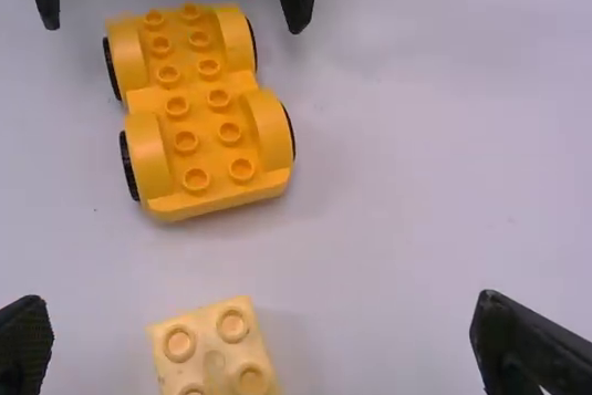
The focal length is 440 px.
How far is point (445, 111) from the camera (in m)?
0.199
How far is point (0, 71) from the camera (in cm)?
19.3
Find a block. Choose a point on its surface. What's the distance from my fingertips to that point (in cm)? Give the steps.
Where the fingertips would meet: at (260, 318), depth ≈ 9.5 cm
Block: at (213, 363), depth ≈ 12.1 cm
Forward = object depth - fingertip depth = 12.1 - 9.5 = 2.6 cm
Right of the fingertips ≈ -1.3 cm
Down from the fingertips ≈ 2.2 cm
Total distance = sqrt(forward^2 + right^2 + down^2) = sqrt(2.6^2 + (-1.3)^2 + 2.2^2) = 3.6 cm
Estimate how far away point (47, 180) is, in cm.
16.8
